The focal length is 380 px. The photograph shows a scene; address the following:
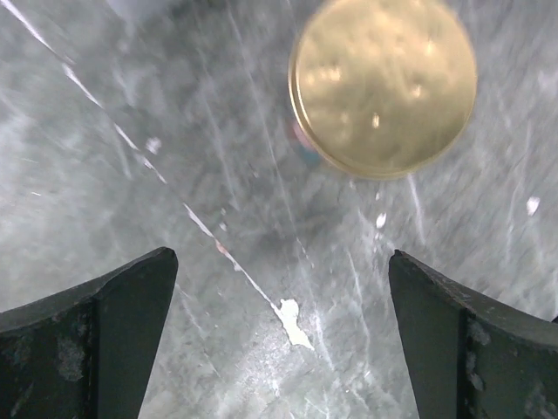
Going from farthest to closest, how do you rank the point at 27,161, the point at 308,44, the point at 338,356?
the point at 338,356 → the point at 27,161 → the point at 308,44

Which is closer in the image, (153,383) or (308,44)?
(308,44)

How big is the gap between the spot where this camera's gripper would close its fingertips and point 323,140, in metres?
0.051

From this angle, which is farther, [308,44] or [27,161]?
[27,161]

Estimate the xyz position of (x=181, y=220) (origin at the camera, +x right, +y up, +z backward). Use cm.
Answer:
(-5.6, -0.6, -22.1)

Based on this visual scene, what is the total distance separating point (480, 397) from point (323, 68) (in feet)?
0.425

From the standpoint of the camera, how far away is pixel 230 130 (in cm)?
22.1

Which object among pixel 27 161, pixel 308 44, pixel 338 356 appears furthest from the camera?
pixel 338 356

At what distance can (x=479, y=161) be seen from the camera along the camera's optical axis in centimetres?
23.7

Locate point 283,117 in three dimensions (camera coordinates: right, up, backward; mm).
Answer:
(3, 54, -224)

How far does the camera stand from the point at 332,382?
0.234m

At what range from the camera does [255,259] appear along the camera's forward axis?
0.740 feet

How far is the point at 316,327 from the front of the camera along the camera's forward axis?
0.231 metres

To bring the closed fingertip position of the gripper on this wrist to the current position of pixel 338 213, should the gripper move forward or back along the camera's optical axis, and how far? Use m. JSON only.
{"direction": "forward", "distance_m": 0.080}

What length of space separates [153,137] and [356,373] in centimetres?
18.9

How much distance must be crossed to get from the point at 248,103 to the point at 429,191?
0.125 meters

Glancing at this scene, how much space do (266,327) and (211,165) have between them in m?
0.102

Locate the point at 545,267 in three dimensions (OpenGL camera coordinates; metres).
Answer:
(0.181, -0.039, -0.245)

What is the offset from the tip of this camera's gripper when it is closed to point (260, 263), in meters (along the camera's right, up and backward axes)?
(-0.012, -0.014, -0.077)

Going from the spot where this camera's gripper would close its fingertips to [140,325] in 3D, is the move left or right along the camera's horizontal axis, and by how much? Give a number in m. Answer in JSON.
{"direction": "left", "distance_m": 0.044}

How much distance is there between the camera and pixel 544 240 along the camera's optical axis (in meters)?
0.244

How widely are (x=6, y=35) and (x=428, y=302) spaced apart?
0.246 meters

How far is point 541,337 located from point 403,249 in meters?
0.172

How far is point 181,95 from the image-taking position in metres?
0.218

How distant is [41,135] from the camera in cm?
21.1

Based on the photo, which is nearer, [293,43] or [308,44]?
[308,44]

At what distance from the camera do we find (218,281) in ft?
0.735
